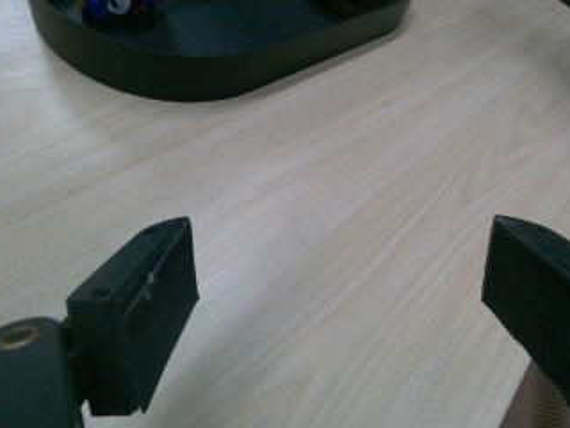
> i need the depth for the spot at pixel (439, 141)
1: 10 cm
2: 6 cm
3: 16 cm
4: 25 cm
4
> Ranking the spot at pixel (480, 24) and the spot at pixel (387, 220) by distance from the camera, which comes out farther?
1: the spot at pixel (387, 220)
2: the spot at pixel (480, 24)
2
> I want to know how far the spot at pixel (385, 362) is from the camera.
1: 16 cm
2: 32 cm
1
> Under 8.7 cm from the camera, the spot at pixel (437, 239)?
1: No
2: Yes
1
